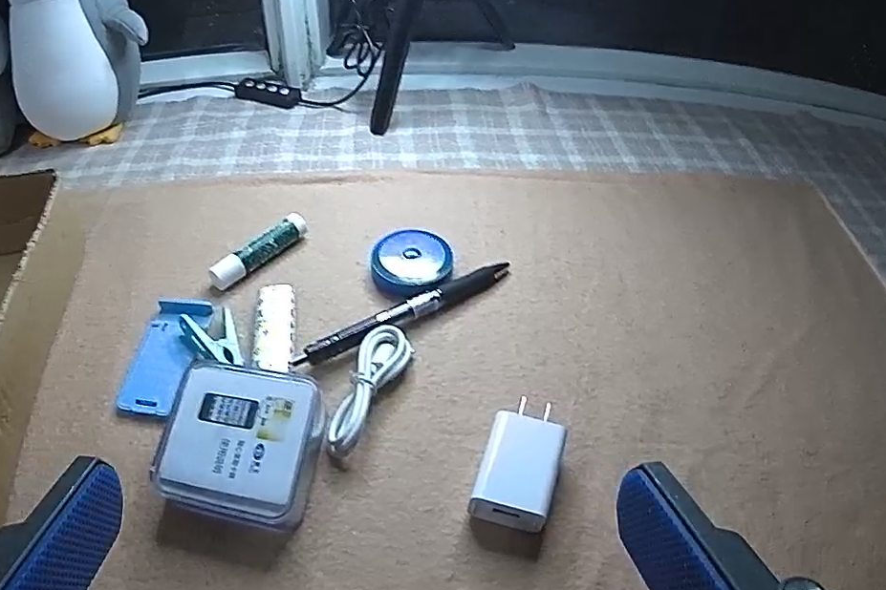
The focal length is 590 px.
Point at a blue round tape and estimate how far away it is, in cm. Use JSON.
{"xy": [409, 262], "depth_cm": 35.3}
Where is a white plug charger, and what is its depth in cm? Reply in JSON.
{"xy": [520, 464], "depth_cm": 24.6}
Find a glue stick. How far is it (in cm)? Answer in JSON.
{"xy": [228, 270], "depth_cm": 35.3}
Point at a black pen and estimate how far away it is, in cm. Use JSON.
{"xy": [484, 279], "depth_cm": 34.7}
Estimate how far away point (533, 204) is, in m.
0.41
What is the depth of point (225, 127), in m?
0.51
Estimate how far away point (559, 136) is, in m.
0.47
